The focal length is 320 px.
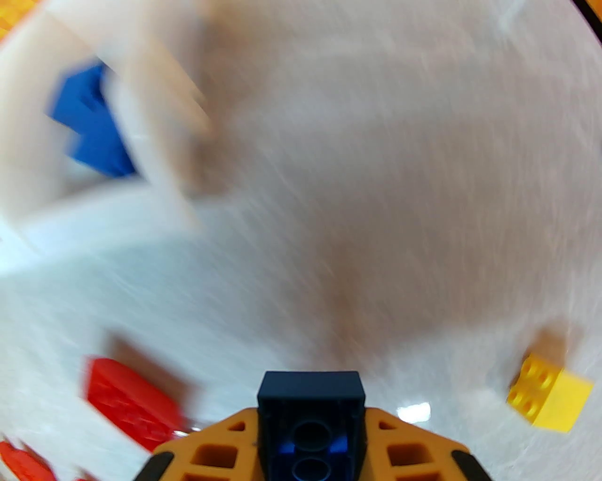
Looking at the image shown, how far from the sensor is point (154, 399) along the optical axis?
13.8cm

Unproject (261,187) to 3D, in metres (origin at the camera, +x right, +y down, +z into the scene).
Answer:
(-0.020, -0.033, 0.146)

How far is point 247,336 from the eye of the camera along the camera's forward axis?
0.147 meters

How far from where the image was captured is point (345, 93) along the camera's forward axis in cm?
14.3

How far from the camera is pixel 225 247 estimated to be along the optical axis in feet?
0.484

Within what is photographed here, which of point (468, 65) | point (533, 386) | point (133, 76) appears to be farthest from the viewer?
point (468, 65)

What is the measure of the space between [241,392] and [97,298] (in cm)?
10.2

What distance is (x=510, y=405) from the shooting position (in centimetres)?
12.9

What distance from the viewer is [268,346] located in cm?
14.6

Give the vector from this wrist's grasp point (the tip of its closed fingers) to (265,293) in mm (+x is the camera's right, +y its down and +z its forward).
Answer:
(-20, -32, 56)

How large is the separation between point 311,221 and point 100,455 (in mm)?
227

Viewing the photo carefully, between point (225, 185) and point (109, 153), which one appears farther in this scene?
point (225, 185)

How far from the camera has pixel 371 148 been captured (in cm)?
14.2

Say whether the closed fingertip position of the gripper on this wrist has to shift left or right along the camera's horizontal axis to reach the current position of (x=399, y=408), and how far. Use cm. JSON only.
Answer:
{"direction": "right", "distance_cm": 4.6}

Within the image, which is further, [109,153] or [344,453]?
[109,153]

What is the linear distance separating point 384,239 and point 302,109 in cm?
7.5

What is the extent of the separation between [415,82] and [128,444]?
27.8 cm

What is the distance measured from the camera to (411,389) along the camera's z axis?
0.458 ft

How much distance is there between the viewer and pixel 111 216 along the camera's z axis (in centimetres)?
11.1

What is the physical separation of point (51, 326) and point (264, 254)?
167 millimetres

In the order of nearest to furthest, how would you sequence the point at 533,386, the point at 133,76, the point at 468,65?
the point at 133,76, the point at 533,386, the point at 468,65

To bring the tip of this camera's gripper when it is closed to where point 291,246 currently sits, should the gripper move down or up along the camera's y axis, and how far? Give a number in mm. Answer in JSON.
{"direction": "up", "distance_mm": 54}

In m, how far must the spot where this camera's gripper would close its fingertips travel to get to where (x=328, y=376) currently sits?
0.014

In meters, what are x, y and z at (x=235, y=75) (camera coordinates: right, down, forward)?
(-0.037, -0.100, 0.148)

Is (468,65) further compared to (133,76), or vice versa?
(468,65)

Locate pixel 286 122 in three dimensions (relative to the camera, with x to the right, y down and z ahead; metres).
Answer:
(-0.008, -0.066, 0.145)

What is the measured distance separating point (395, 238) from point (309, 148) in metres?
0.059
